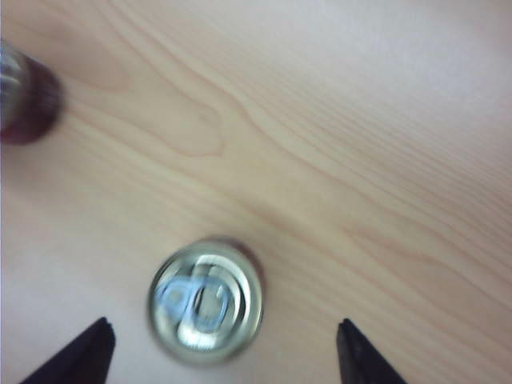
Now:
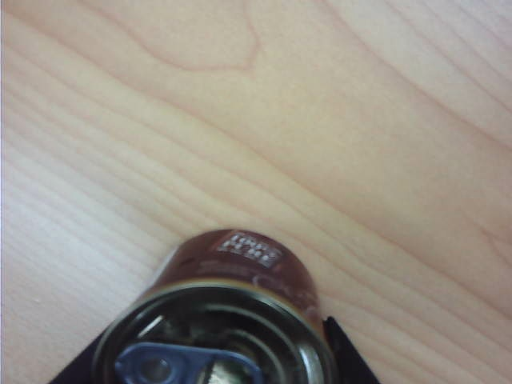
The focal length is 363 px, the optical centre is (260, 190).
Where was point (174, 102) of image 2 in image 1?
[184, 171]
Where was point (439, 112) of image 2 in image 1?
[312, 170]
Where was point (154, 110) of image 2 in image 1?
[174, 175]
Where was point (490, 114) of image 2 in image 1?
[337, 170]
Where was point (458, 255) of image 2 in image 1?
[334, 244]
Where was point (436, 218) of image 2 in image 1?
[319, 223]
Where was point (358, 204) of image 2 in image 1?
[279, 218]
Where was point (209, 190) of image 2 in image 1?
[201, 215]
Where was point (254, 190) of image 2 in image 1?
[225, 213]
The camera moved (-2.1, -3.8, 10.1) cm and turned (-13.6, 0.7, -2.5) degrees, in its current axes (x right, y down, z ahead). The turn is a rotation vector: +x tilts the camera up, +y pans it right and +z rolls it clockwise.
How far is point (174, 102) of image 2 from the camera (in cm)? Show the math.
Match in image 1: (184, 171)
Lens distortion: small
Without the rotation = (184, 171) rotated by (13.6, -0.7, 2.5) degrees = (179, 78)
Parallax in y = 78 − 102 = -24 px
Pixels from centre = 78 − 190 = -112 px
Depth = (focal length × move down − pixels from centre × move ahead) / parallax = (363 × (-3.8) − (-112) × 10.1) / (-24) = (-1379.4 − (-1131.2)) / (-24) = -248.2 / (-24) = 10.3 cm
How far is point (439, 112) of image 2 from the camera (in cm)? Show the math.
Match in image 1: (312, 170)
Lens distortion: small
Without the rotation = (312, 170) rotated by (13.6, -0.7, 2.5) degrees = (312, 83)
Parallax in x = 312 − 439 = -127 px
Pixels from centre = 312 − 260 = 52 px
Depth = (focal length × move right − pixels from centre × move ahead) / parallax = (363 × (-2.1) − 52 × 10.1) / (-127) = (-762.3 − 525.2) / (-127) = -1287.5 / (-127) = 10.1 cm
